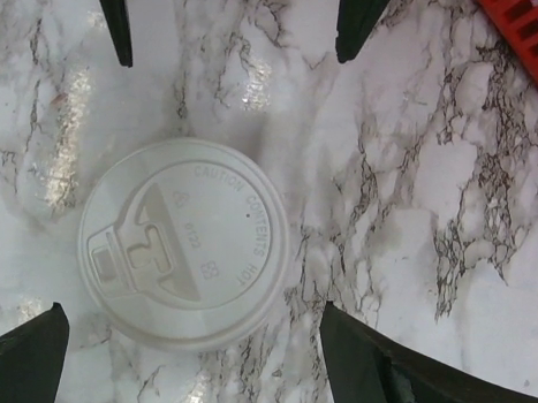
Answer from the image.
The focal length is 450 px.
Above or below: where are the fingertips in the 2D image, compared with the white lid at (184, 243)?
Below.
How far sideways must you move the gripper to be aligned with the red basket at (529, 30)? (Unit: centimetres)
Right: 21.6 cm.
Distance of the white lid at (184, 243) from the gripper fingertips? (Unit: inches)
Approx. 1.6 in.
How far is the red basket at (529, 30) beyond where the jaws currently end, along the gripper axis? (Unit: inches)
Approx. 8.7 in.
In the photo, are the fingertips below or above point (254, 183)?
Below.
